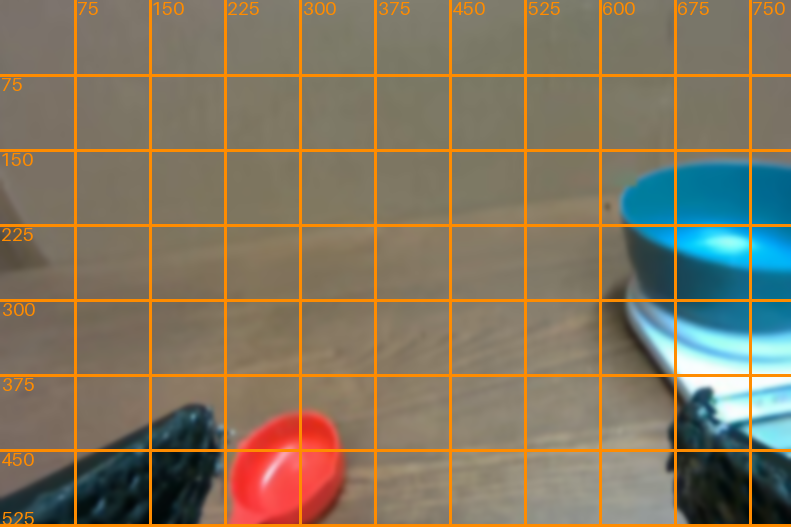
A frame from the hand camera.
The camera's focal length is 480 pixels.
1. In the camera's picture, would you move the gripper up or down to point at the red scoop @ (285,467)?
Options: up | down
down
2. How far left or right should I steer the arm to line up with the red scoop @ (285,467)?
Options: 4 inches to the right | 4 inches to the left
4 inches to the left
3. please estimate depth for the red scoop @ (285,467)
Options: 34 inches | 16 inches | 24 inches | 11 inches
11 inches
